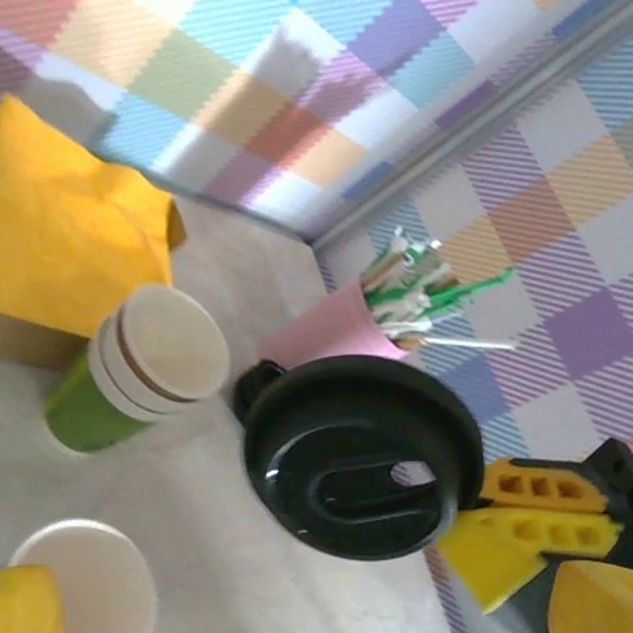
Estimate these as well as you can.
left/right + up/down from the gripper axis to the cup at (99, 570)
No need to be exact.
It's 5 inches left and 7 inches down.
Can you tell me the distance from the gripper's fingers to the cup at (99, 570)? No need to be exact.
About 12 inches from the cup at (99, 570).
